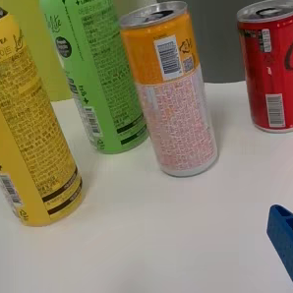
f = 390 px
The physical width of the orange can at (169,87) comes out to 5.0 cm.
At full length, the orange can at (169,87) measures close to 13.9 cm.
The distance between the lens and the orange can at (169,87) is 27.9 cm.
